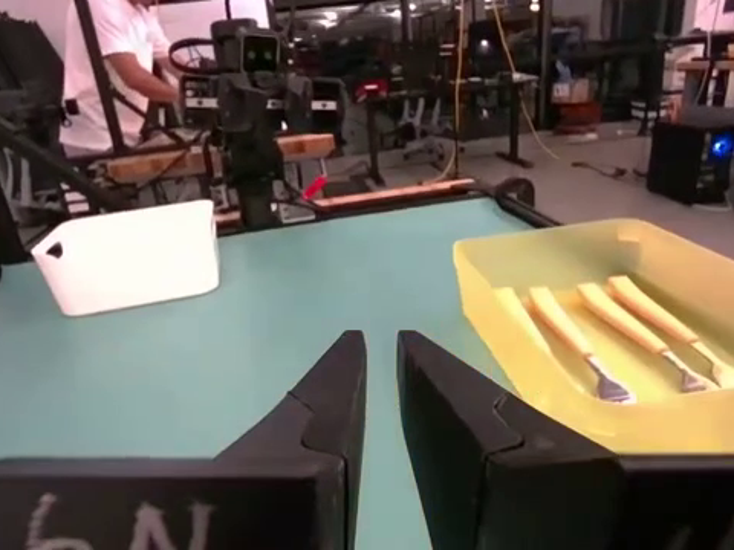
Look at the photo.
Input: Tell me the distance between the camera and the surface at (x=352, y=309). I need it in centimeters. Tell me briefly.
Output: Estimated at 47.4 centimeters.
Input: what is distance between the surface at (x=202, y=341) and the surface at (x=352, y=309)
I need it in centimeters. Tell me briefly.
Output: Roughly 14.1 centimeters in a straight line.
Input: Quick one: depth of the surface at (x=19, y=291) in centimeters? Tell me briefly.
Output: Around 60.5 centimeters.
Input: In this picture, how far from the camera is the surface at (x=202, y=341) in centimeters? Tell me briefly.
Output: Somewhere near 44.7 centimeters.
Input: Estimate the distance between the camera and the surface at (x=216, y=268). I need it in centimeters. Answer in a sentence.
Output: Its depth is about 56.7 centimeters.
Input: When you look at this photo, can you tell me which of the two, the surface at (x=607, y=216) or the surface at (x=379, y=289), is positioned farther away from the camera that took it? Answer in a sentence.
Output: That's the surface at (x=607, y=216).
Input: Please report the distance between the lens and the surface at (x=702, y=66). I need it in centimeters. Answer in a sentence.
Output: It's about 318.3 centimeters away.
